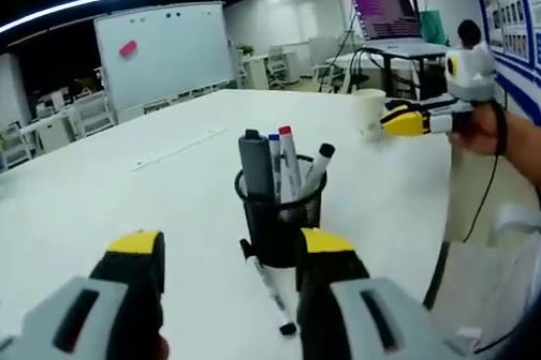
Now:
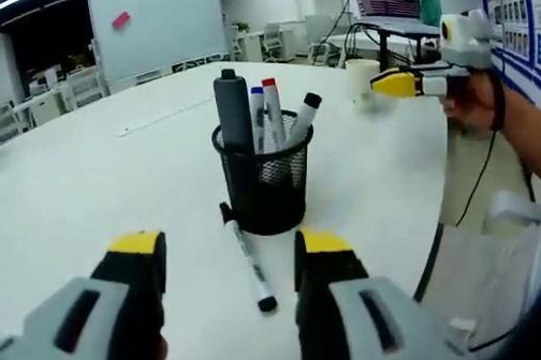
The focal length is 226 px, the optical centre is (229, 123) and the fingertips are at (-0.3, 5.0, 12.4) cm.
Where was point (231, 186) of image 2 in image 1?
[252, 227]
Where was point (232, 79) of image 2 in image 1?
[255, 140]
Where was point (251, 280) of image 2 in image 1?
[272, 308]
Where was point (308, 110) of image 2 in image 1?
[323, 161]
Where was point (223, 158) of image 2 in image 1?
[245, 202]
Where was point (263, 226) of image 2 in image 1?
[281, 260]
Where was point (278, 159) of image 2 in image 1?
[295, 205]
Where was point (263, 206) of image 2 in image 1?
[281, 242]
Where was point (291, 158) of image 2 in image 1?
[307, 202]
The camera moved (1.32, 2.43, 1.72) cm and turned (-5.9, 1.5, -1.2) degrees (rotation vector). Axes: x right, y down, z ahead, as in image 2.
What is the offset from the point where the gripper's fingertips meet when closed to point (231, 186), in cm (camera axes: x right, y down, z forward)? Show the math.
In image 1: (252, 227)
Lens distortion: too large to triangulate
Depth by eye ≈ 19.7 cm
Right of the camera = (x − centre x) × depth ÷ focal length = (231 − 229) × 19.7 ÷ 226 = 0.2 cm
Down from the camera = (y − centre y) × depth ÷ focal length = (186 − 123) × 19.7 ÷ 226 = 5.5 cm
Offset = (right, down, depth) − fingertips = (0.2, 5.5, 19.7) − (-0.3, 5.0, 12.4) = (0.5, 0.5, 7.3) cm
Is that point where the fingertips would close? no
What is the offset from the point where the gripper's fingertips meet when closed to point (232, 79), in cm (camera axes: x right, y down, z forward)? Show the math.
In image 1: (255, 140)
Lens distortion: small
With the camera's turn undone = (255, 140) rotated by (5.9, -1.5, 1.2) degrees = (249, 117)
Parallax in y = 117 − 79 = 38 px
Pixels from centre = 117 − 123 = -6 px
Depth = (focal length × move down − pixels from centre × move ahead) ÷ parallax = (226 × 2.43 − (-6) × 1.72) ÷ 38 = (549.18 − (-10.32)) ÷ 38 = 559.5 ÷ 38 = 14.7 cm
Right of the camera = (x − centre x) × depth ÷ focal length = (232 − 229) × 14.7 ÷ 226 = 0.2 cm
Down from the camera = (y − centre y) × depth ÷ focal length = (79 − 123) × 14.7 ÷ 226 = -2.9 cm
Offset = (right, down, depth) − fingertips = (0.2, -2.9, 14.7) − (-0.3, 5.0, 12.4) = (0.5, -7.9, 2.3) cm
Is that point where the fingertips would close? no
